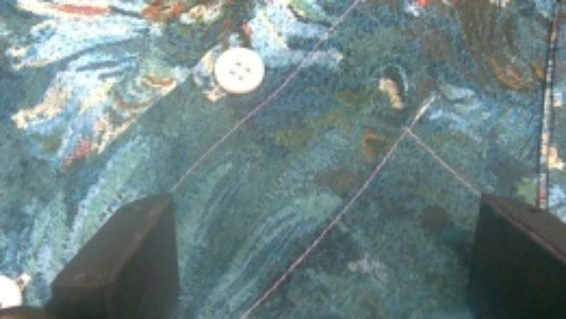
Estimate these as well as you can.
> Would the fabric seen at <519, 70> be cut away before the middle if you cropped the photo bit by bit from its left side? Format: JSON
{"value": "no"}
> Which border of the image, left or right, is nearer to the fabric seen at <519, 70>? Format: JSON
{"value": "right"}
